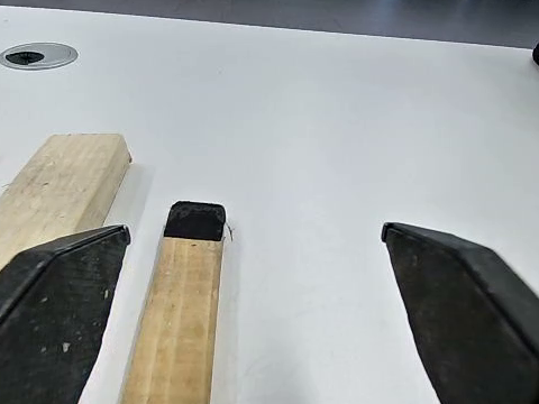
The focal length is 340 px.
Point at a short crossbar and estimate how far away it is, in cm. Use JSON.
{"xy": [172, 349], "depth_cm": 11.2}
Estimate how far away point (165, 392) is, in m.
0.104
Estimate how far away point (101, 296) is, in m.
0.086
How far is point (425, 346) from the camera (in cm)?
7.7
